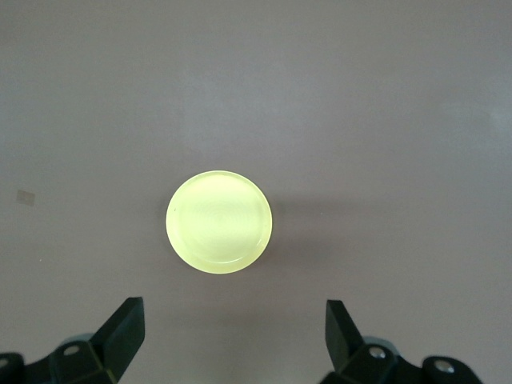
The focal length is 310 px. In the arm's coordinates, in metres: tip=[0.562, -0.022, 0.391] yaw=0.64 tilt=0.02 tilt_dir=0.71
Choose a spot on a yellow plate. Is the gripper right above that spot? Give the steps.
Yellow plate: pixel (219, 215)
Spot straight below the gripper: (245, 201)
Error right in the image ≈ -0.047 m
Error up in the image ≈ -0.024 m
Image right, in the arm's axes = (cos(yaw), sin(yaw)) = (cos(0.64), sin(0.64)) = (0.802, 0.597)
Image up, in the arm's axes = (-sin(yaw), cos(yaw)) = (-0.597, 0.802)
Move = error right × image right + error up × image up = -0.047 × (0.802, 0.597) + (-0.024) × (-0.597, 0.802) = (-0.023, -0.047) m
Target = tip + move = (0.562, -0.022) + (-0.023, -0.047) = (0.539, -0.069) m
Length of the move = √((-0.023)² + (-0.047)²) = 0.052 m
Lined up (within 0.02 m)? 0.052 ≥ 0.02, so no
